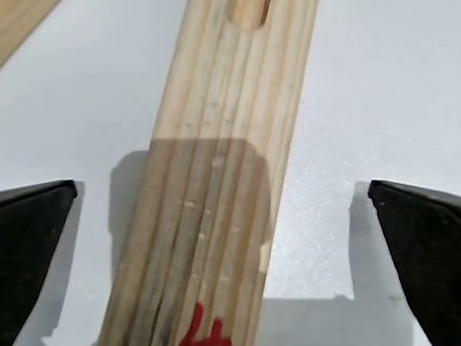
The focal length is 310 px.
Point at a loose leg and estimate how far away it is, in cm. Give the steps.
Location: (243, 57)
Edges: (151, 139), (286, 164)
Apparent size = √((286 − 151)² + (164 − 139)²) = 137 px
Real size ≈ 4.0 cm
Depth = focal length × real size ÷ apparent size = 310 × 4.0 ÷ 137 = 9.1 cm
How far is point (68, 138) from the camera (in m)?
0.11
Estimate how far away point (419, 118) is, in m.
0.11
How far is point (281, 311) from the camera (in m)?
0.10
